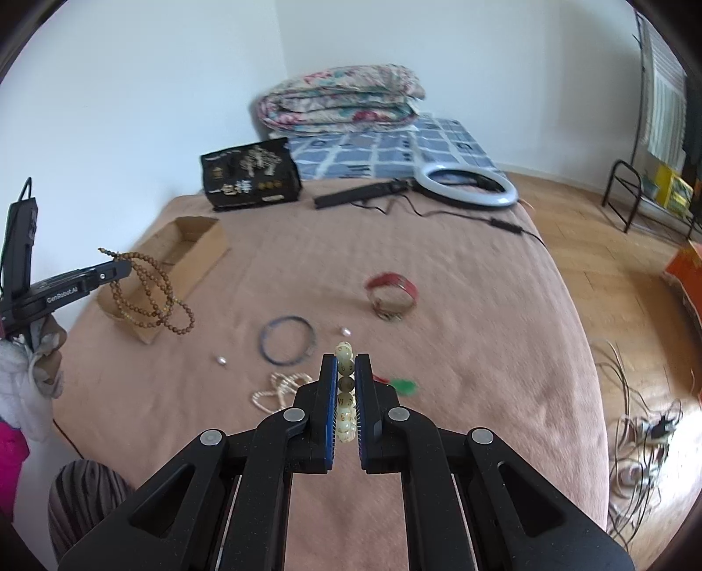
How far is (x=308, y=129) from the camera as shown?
105.9 cm

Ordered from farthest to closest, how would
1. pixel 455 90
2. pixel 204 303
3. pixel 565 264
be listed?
1. pixel 455 90
2. pixel 565 264
3. pixel 204 303

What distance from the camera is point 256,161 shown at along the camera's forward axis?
52.4cm

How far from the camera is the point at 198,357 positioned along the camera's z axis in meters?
0.312

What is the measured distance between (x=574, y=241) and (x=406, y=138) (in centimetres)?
88.7

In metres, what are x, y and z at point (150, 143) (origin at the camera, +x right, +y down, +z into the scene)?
(-0.578, -0.440, 0.554)

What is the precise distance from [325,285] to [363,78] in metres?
0.981

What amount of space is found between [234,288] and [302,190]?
330 mm

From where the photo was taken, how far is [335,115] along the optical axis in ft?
3.288

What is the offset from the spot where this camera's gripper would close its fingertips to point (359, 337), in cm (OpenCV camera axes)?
(1.5, 1.6, 18.4)

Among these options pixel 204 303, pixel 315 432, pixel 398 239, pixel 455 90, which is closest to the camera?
pixel 315 432

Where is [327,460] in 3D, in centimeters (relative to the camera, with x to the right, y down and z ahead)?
(-0.5, 4.4, 6.0)

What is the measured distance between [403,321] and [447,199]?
31.9 centimetres

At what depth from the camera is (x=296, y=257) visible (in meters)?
0.433

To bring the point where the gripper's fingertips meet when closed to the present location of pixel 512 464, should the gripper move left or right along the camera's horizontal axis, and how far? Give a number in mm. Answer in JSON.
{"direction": "right", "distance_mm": 40}

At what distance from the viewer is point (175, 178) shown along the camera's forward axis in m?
0.696

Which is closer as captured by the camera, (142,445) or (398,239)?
(142,445)

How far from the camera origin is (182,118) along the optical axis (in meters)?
0.642

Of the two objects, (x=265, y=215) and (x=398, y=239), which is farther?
(x=265, y=215)

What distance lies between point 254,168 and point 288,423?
1.940 feet

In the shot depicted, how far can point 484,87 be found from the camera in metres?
1.055

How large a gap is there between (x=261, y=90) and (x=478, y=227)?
127.1 centimetres

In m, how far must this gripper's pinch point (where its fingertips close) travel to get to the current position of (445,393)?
0.173

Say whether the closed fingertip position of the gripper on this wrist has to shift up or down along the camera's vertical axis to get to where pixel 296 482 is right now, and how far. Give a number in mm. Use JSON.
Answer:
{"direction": "down", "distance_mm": 141}

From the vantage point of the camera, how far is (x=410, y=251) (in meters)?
0.411

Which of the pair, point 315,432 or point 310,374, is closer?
point 315,432

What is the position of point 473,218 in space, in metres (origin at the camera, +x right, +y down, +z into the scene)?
(0.244, -0.139, 0.463)
